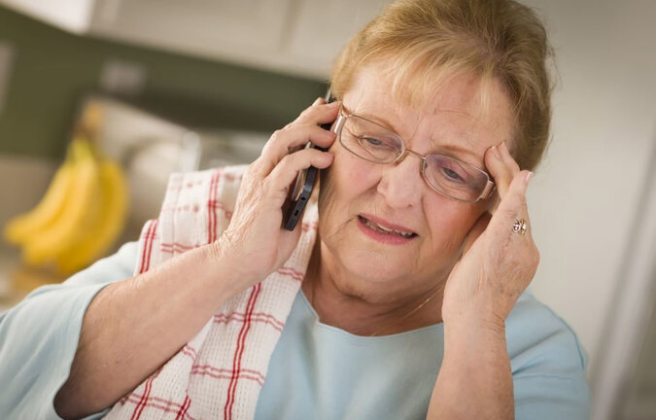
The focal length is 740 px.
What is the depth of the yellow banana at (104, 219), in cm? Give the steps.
Endpoints: (115, 161), (68, 275)
True size ~ 36.7 cm
Size in pixels = sqrt((115 - 68)**2 + (275 - 161)**2) = 123 px
Depth = focal length * true size / size in pixels = 740 * 36.7 / 123 = 220.8 cm
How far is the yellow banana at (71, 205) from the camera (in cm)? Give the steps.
Endpoints: (89, 144), (31, 265)
True size ~ 38.7 cm
Size in pixels = sqrt((89 - 31)**2 + (265 - 144)**2) = 134 px
Depth = focal length * true size / size in pixels = 740 * 38.7 / 134 = 213.7 cm
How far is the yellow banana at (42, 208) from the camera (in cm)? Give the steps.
Endpoints: (72, 171), (6, 240)
True size ~ 27.9 cm
Size in pixels = sqrt((72 - 6)**2 + (240 - 171)**2) = 95 px
Depth = focal length * true size / size in pixels = 740 * 27.9 / 95 = 217.3 cm
